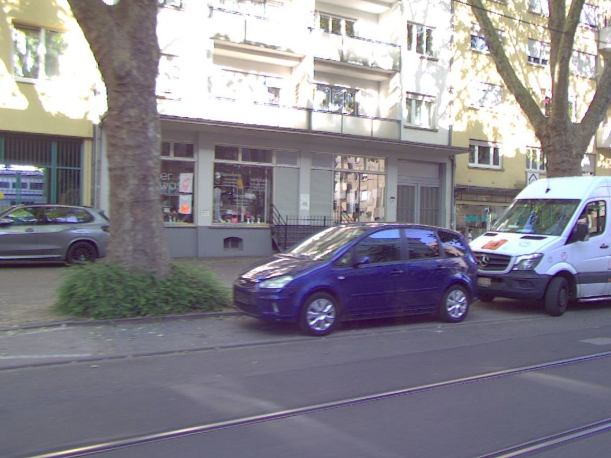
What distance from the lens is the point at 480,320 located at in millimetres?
9408

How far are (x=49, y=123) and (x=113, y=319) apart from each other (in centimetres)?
1202

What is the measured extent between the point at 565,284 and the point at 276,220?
13082 mm

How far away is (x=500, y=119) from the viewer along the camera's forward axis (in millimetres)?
28701

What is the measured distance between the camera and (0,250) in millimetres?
15026

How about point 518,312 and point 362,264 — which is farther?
point 518,312

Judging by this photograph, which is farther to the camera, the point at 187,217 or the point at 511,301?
the point at 187,217

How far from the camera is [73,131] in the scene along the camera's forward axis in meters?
18.6

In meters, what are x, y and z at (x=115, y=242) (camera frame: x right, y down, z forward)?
(-3.07, 0.20, 9.13)

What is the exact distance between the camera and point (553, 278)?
10.4 m

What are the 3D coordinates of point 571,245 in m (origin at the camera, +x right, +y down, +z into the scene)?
(4.95, 0.30, 10.60)

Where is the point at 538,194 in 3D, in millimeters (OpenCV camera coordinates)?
(4718, -676, 11479)

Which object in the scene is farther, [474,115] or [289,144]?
[474,115]

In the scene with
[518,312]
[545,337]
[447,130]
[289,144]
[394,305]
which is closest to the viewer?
[545,337]

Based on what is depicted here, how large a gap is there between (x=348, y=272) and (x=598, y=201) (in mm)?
5951

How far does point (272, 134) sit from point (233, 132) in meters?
1.64

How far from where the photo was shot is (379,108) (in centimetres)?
2565

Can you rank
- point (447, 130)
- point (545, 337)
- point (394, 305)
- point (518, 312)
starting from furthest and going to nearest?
point (447, 130) → point (518, 312) → point (394, 305) → point (545, 337)

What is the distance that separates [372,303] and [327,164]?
50.5 feet

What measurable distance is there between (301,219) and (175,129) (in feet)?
19.7

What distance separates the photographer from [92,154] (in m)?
19.1

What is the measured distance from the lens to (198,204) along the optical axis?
20.8 metres

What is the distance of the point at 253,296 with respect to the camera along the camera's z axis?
26.4 ft
